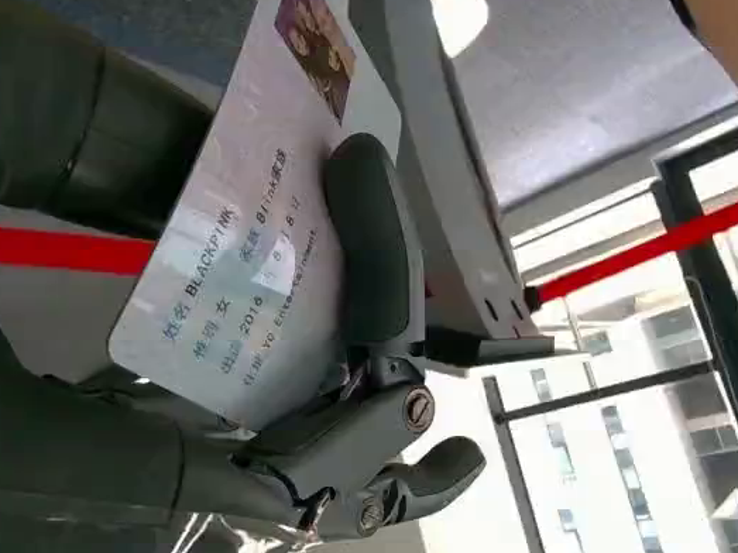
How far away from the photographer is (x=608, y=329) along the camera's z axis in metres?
3.55

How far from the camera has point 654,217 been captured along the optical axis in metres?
3.42

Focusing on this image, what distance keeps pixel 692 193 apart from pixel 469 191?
7.929 feet

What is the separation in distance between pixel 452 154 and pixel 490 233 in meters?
0.19

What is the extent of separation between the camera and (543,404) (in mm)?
3720

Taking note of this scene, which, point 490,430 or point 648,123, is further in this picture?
point 490,430

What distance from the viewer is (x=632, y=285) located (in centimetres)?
348.9

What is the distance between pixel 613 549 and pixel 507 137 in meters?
2.41

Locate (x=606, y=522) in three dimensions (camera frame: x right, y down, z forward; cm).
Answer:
(136.1, 141.6, 342.1)

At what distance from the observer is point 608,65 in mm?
2260

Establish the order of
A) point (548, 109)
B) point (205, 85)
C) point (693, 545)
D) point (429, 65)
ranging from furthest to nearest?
point (693, 545), point (548, 109), point (205, 85), point (429, 65)

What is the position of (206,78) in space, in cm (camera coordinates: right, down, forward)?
(-46.3, -56.5, 176.7)

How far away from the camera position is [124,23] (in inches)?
58.93

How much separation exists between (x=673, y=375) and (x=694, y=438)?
34.3cm

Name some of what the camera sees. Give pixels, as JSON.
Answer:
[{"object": "pale printed card", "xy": [243, 240]}]

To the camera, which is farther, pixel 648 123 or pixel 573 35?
pixel 648 123

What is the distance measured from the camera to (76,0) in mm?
1397

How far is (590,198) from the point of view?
3.27 m
